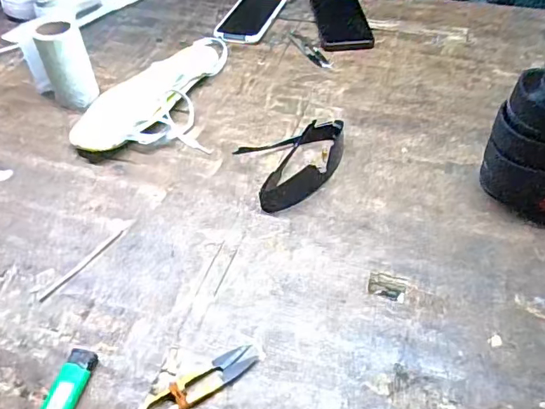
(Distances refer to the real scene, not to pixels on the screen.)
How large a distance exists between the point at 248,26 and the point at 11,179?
0.409 meters

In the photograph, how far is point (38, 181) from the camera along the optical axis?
0.541m

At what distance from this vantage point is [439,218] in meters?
0.476

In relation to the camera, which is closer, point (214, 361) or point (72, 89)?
point (214, 361)

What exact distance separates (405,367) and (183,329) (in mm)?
185

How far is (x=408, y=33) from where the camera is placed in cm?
71.3

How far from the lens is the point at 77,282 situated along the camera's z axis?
0.446m

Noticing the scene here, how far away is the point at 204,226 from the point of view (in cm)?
48.3

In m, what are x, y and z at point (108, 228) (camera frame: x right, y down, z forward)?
(-0.167, 0.025, 0.487)

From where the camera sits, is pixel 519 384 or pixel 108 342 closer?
pixel 519 384

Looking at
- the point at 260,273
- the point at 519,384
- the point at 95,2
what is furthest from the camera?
the point at 95,2

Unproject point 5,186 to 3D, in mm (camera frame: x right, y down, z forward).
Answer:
(-301, -20, 536)

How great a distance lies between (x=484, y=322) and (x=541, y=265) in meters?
0.086

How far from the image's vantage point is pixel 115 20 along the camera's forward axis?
0.774 m

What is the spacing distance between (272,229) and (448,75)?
1.133ft

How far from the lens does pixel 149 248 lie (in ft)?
1.538

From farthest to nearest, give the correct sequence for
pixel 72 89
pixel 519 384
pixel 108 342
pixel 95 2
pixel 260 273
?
pixel 95 2, pixel 72 89, pixel 260 273, pixel 108 342, pixel 519 384

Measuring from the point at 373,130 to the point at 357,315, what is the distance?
0.252 m

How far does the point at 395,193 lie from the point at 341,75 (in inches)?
8.77

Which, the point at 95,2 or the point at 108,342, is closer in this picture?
the point at 108,342

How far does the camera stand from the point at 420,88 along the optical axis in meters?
0.621

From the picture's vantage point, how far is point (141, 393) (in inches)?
14.68

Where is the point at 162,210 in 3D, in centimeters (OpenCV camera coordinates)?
(-11.6, 0.6, 50.0)
